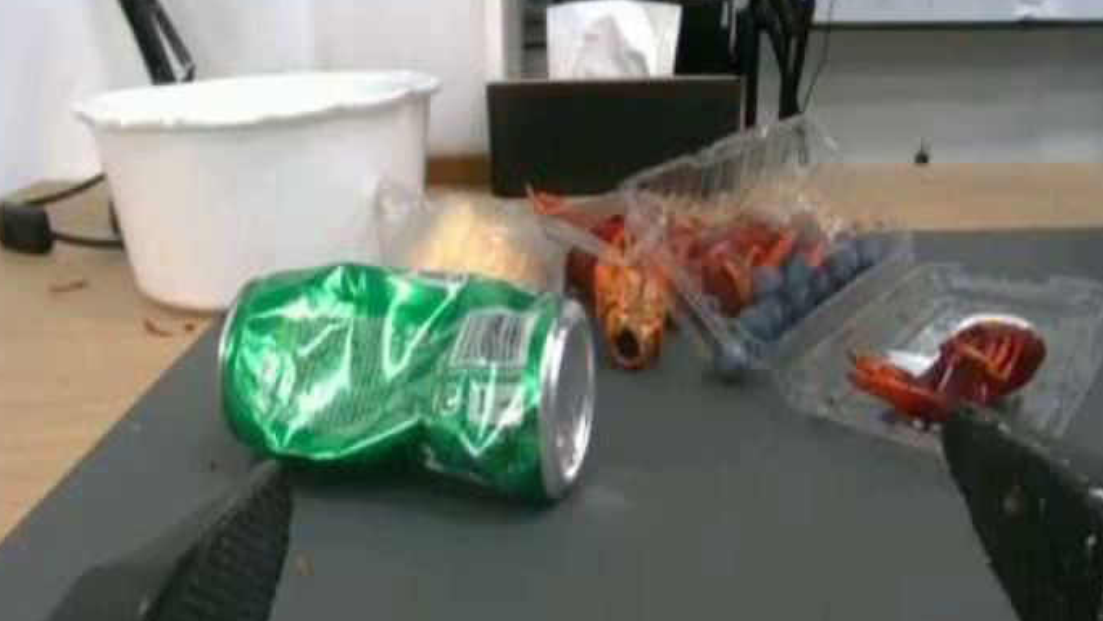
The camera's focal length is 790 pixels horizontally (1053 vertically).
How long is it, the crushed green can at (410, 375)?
14.6 cm

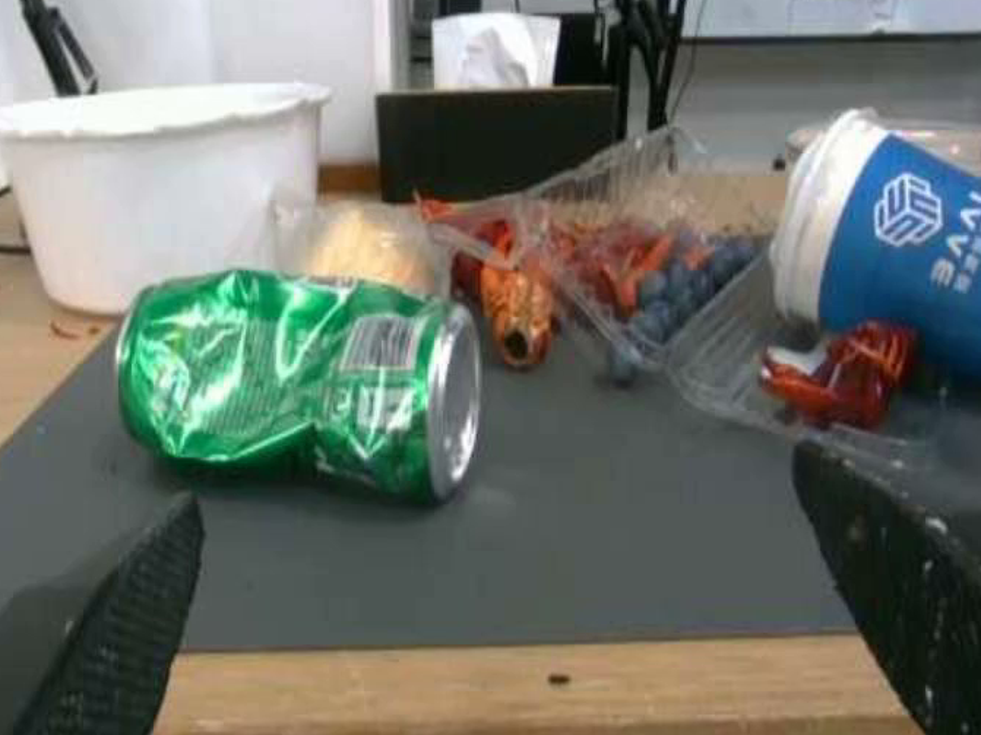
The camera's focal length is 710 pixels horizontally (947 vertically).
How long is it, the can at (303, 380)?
14.5 cm

